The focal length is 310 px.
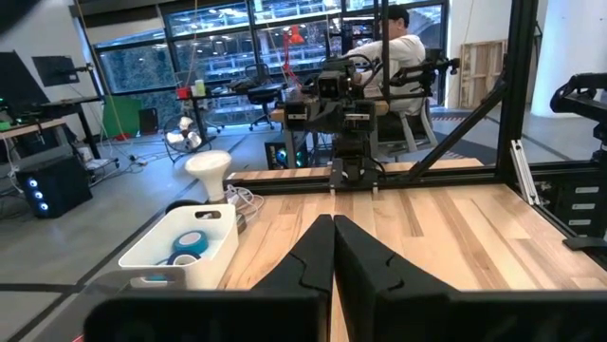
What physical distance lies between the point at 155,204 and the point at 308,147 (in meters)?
1.569

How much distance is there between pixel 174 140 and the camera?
3.925 m

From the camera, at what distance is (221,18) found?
430.6 centimetres

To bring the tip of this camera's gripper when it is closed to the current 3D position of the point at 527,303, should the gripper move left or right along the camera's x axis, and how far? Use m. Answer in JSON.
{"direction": "right", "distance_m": 0.016}

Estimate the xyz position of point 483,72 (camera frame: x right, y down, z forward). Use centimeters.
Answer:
(228.9, -130.4, 392.4)

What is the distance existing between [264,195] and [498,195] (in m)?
0.563

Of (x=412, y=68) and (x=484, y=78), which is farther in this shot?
(x=484, y=78)

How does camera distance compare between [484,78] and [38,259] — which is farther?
[484,78]

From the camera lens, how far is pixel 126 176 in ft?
12.696

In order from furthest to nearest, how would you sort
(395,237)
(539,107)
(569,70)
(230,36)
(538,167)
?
(230,36)
(539,107)
(569,70)
(538,167)
(395,237)

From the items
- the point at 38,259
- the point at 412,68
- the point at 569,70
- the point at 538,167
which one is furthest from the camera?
the point at 569,70

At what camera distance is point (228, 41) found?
14.442ft

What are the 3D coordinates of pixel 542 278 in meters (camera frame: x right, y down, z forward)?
(0.345, 0.153, 0.444)

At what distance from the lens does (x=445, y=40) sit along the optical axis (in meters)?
3.929

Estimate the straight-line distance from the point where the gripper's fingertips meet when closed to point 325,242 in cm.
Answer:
2.8

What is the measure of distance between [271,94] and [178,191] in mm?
1512

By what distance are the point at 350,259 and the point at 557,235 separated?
0.628 meters

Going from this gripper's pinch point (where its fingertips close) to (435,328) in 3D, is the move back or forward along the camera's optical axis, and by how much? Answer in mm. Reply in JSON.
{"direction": "back", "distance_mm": 69}

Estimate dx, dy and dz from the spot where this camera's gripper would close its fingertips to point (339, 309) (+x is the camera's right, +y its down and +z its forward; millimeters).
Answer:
(38, 173, 327)

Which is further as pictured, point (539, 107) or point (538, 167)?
point (539, 107)

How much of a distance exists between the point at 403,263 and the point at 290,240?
55.8cm

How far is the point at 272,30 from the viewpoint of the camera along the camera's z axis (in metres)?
4.246

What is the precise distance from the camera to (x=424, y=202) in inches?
27.17

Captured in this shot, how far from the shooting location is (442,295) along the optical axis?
0.039 metres

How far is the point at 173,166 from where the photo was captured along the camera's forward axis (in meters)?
3.878

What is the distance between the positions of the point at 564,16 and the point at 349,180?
12.306ft

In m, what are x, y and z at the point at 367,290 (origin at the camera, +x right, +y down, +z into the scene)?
(0.013, 0.025, 0.067)
